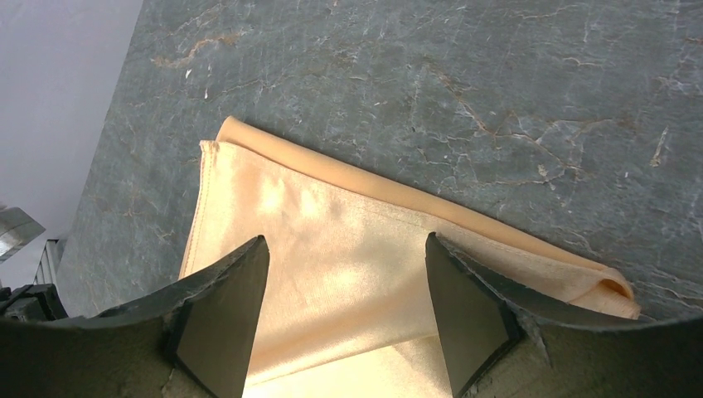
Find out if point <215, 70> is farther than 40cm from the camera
Nope.

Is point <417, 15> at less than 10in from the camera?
Yep.

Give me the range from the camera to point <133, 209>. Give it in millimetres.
About 371mm.

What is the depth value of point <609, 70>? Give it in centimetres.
About 12.3cm.

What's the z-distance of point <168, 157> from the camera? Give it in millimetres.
About 333mm.

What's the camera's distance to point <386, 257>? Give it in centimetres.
About 17.0cm.

